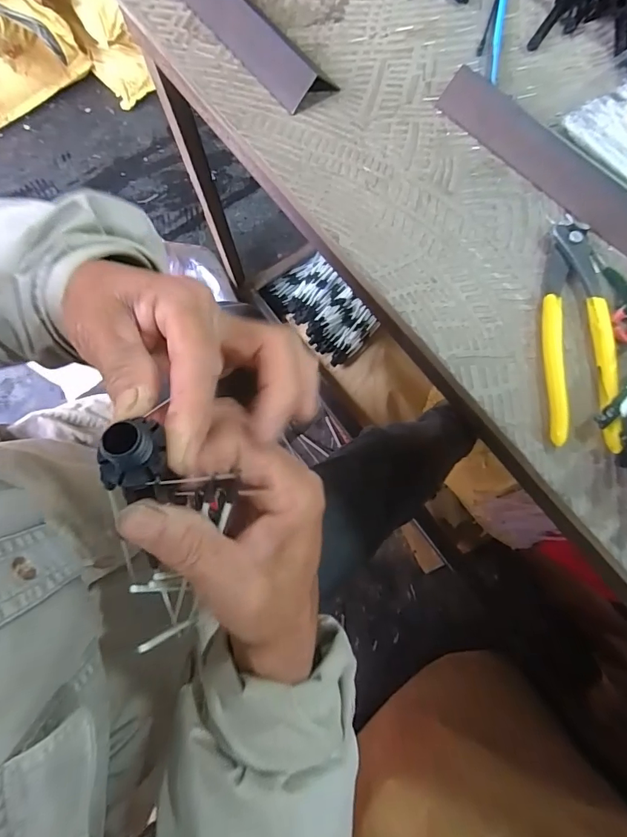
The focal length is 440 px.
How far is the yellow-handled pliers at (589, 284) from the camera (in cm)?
30.6
